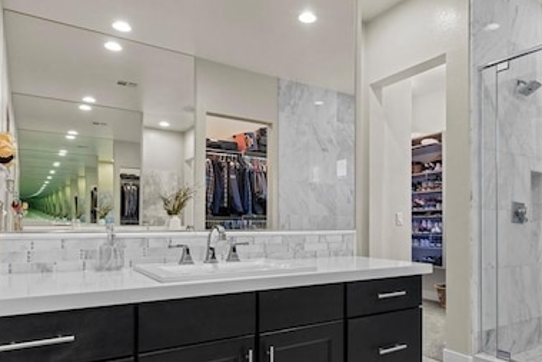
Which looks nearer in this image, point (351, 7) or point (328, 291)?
point (328, 291)

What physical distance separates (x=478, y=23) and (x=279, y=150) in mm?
1911

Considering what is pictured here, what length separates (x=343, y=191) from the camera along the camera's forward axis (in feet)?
8.47

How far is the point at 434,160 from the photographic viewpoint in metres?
5.45

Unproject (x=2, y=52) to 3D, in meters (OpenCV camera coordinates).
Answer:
(-1.05, -0.50, 1.91)

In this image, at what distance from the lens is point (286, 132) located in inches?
95.7

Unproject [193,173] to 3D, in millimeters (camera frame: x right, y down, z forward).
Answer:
(-357, -26, 2101)

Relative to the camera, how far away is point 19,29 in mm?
1936

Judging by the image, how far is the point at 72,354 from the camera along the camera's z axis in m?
1.19

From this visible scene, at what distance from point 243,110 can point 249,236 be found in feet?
2.20

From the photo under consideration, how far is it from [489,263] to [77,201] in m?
2.69

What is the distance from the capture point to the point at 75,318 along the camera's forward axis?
120 centimetres

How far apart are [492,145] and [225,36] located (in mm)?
2087

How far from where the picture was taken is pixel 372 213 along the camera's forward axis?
381 cm

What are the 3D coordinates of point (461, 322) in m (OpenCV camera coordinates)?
(1.43, 1.06, 2.85)

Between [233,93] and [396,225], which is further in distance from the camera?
[396,225]

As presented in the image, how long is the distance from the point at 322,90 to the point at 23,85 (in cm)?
149

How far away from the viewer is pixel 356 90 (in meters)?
2.71

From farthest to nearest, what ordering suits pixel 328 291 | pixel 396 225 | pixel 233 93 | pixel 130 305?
pixel 396 225 > pixel 233 93 > pixel 328 291 > pixel 130 305

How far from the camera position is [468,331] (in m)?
2.79

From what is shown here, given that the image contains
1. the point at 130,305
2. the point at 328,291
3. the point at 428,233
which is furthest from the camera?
the point at 428,233

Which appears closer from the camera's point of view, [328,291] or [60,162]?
[328,291]

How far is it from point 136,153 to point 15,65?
0.56m
